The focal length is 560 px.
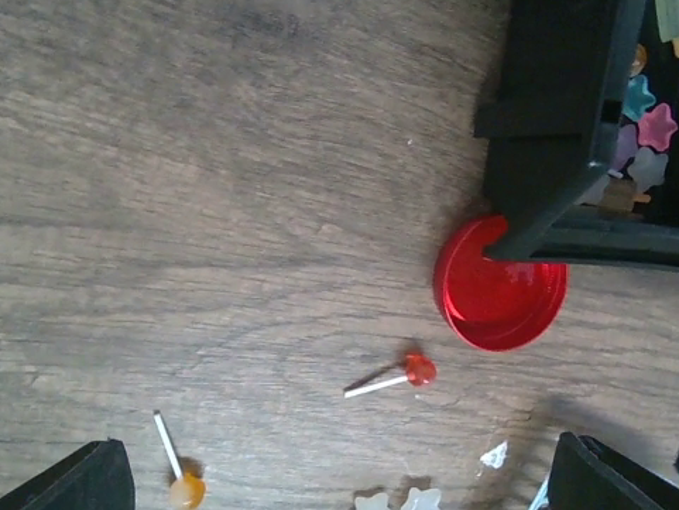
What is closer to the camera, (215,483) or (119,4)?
(119,4)

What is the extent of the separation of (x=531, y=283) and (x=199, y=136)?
0.163 meters

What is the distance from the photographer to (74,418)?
0.216m

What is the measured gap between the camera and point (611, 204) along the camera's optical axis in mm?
264

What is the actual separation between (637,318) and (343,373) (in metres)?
0.163

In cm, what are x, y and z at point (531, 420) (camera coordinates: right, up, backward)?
(9.9, -8.5, -28.2)

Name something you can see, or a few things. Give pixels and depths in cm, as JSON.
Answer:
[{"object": "candies", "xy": [657, 127], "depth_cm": 26.2}, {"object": "red lid", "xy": [499, 286], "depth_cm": 25.9}, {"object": "orange lollipop", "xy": [185, 492], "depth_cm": 22.4}, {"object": "wooden table", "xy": [164, 137], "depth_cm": 20.9}, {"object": "red lollipop", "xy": [418, 369], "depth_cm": 24.7}]

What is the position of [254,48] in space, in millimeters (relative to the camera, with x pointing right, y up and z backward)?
(-32, 79, -212)

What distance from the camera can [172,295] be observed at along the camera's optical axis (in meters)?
0.219

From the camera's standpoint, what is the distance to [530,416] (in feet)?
0.924

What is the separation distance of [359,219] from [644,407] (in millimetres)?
201

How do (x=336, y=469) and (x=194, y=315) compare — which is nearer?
(x=194, y=315)

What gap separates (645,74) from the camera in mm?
260

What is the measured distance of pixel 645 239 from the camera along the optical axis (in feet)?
0.749

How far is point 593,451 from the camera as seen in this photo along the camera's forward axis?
82mm

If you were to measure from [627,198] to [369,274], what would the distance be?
13.3 centimetres

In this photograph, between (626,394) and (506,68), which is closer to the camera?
(506,68)

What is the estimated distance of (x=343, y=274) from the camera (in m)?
0.239
